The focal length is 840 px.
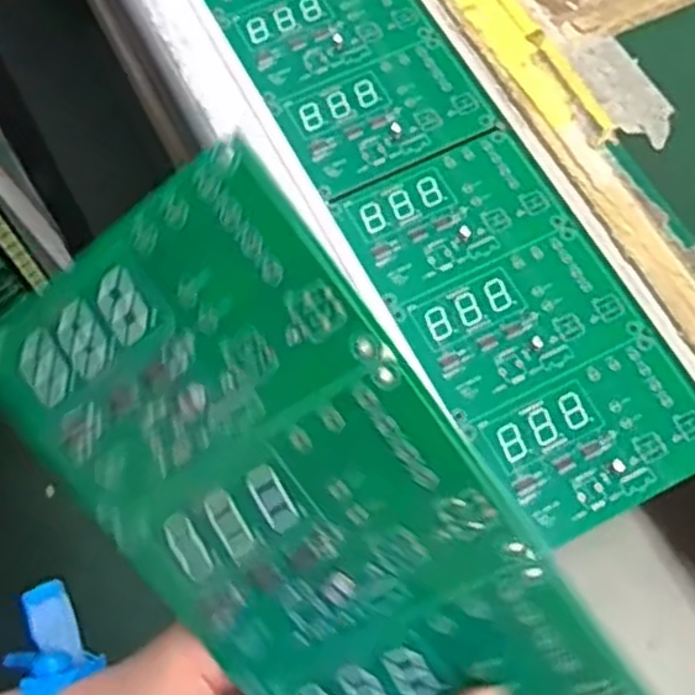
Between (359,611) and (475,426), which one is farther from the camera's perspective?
(475,426)

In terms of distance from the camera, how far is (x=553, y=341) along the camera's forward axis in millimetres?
465

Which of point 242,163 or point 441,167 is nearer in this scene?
point 242,163

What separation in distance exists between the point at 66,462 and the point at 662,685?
0.38 metres

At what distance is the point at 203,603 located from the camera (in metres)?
0.29

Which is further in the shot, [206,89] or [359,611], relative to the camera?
[206,89]

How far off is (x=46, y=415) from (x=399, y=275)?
9.82 inches

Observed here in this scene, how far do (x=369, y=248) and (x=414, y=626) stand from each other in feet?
0.85

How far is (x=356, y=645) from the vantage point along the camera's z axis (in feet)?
0.93

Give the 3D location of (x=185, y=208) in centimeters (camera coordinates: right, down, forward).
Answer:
(-4.7, -4.0, 24.1)

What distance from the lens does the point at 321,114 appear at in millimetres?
518

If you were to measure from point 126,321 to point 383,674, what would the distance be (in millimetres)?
146

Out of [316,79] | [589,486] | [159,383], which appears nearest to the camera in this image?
[159,383]

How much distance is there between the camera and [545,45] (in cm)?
52.6

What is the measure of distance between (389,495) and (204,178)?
11.0 centimetres

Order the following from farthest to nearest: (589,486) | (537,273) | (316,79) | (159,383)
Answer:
(316,79), (537,273), (589,486), (159,383)

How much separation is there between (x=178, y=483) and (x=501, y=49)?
376 mm

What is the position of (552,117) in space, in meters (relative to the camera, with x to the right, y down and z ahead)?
(0.122, -0.137, 0.508)

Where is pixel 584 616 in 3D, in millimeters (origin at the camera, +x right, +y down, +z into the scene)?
(73, 84, 262)

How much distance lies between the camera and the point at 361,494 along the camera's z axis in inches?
10.32

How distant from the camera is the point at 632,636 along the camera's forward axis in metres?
0.50

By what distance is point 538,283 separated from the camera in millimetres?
478

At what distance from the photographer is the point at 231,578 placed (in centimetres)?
28.3
